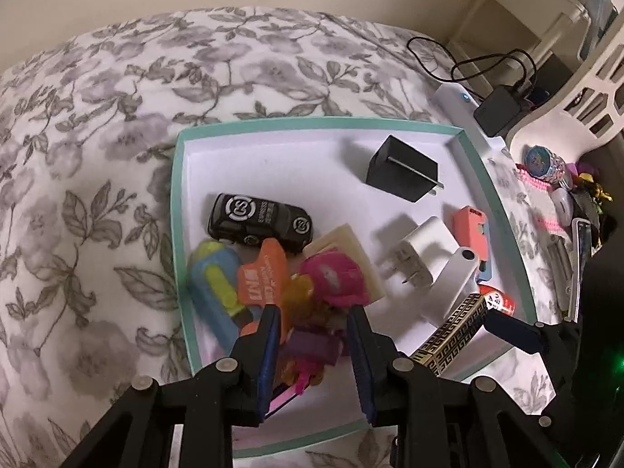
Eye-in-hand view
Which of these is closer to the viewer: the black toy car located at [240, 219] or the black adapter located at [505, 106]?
black toy car

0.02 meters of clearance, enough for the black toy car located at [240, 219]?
no

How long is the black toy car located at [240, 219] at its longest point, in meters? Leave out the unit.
0.069

